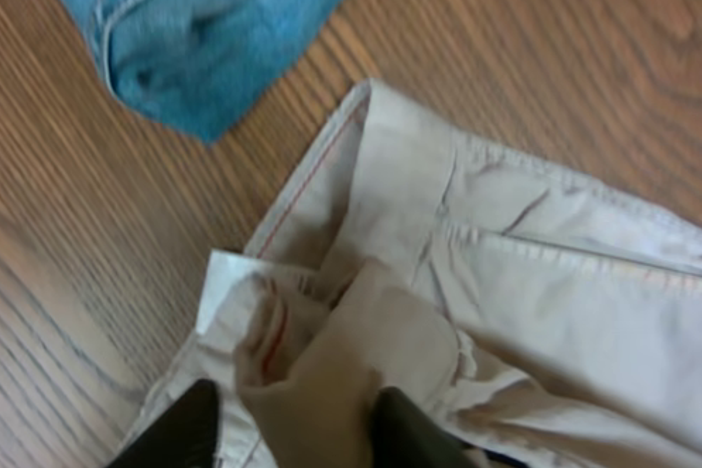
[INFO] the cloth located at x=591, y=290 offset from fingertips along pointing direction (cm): 10.2
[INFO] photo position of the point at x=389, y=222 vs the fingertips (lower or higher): higher
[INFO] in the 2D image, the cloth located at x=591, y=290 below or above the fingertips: above
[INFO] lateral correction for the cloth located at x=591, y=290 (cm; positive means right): 13.1
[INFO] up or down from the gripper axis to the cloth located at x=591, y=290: down
